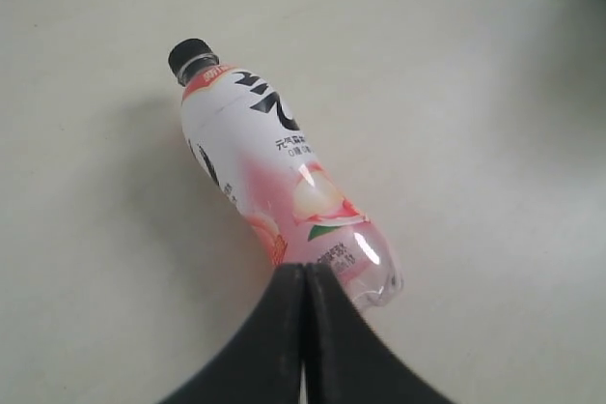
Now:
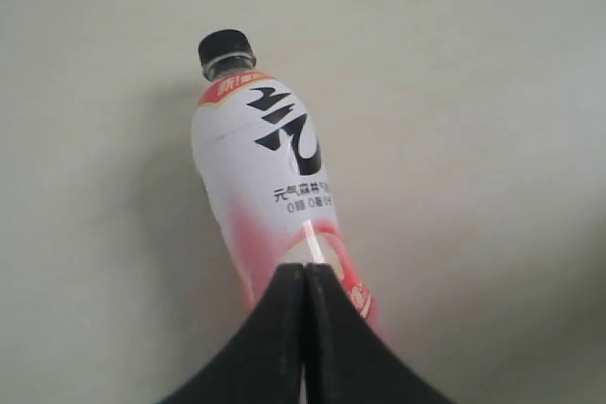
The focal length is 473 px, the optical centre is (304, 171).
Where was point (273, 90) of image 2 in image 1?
[249, 73]
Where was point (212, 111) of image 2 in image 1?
[205, 93]
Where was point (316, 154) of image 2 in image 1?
[293, 119]
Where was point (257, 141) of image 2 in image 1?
[252, 107]
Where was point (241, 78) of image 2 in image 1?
[221, 68]
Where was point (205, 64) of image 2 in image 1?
[177, 70]
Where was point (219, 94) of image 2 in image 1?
[207, 80]
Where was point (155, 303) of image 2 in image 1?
[170, 284]
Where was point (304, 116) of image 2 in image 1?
[276, 92]
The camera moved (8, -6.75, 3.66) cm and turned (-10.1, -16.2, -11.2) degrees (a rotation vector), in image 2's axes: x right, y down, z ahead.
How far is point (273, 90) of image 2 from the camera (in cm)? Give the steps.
In image 1: (249, 73)
Lens distortion: small
Corrected for the turn = (249, 73) rotated by (10.1, 16.2, 11.2) degrees = (414, -16)
Parallax in x = 414 − 273 = 141 px
Pixels from centre = 414 − 304 = 110 px
Depth = (focal length × move right − pixels from centre × move ahead) ÷ parallax = (473 × 8 − 110 × 3.66) ÷ 141 = (3784 − 402.6) ÷ 141 = 3381.4 ÷ 141 = 24.0 cm
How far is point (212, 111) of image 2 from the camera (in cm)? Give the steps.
In image 1: (205, 93)
Lens distortion: small
Corrected for the turn = (205, 93) rotated by (10.1, 16.2, 11.2) degrees = (364, 0)
Parallax in x = 364 − 212 = 152 px
Pixels from centre = 364 − 304 = 60 px
Depth = (focal length × move right − pixels from centre × move ahead) ÷ parallax = (473 × 8 − 60 × 3.66) ÷ 152 = (3784 − 219.6) ÷ 152 = 3564.4 ÷ 152 = 23.4 cm
